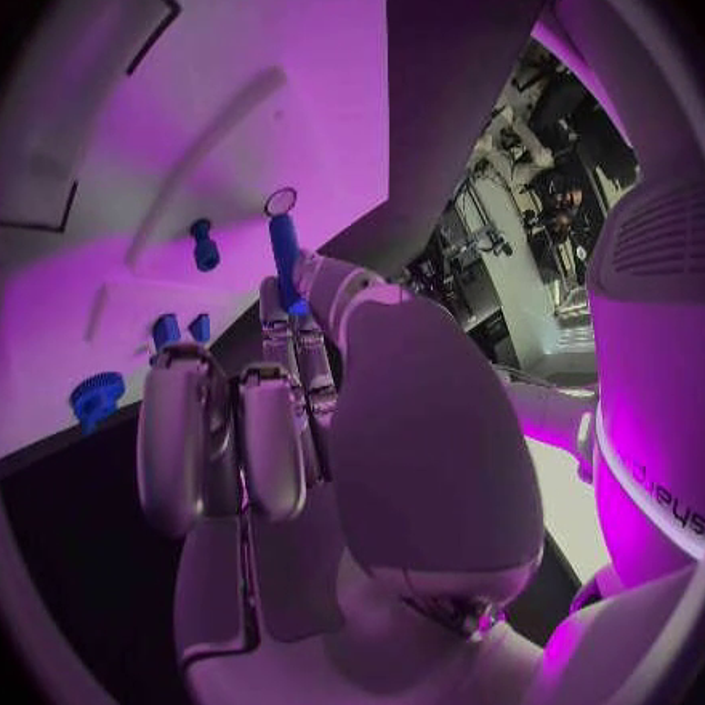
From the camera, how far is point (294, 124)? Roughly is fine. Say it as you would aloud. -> Seventy-nine millimetres.
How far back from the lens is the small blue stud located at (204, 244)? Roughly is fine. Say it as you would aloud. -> Ninety millimetres.
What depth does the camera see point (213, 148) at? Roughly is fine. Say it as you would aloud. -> Sixty-three millimetres.
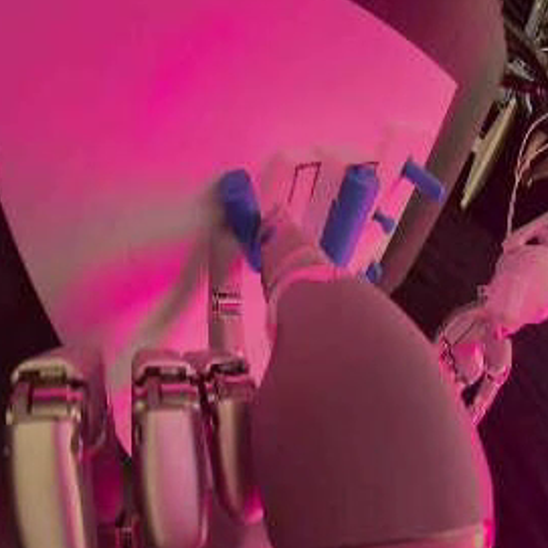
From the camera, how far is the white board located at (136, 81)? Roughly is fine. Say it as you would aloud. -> Seventy-one millimetres.
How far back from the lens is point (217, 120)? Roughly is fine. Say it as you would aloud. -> Ninety-nine millimetres.
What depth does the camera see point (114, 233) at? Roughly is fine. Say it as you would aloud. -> Eighty-nine millimetres.
